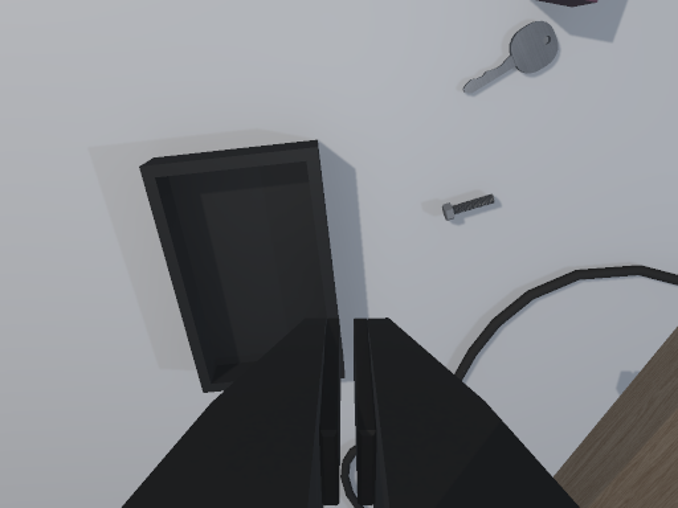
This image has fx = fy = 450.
Estimate the distance that separates the tray at (242, 249) and the key at (522, 53).
Around 188 millimeters, point to point.
Find the depth of the bolt at (466, 205).
About 266 millimeters from the camera.
closer to camera: pixel (223, 244) or the key at (522, 53)?
Looks like the key at (522, 53).
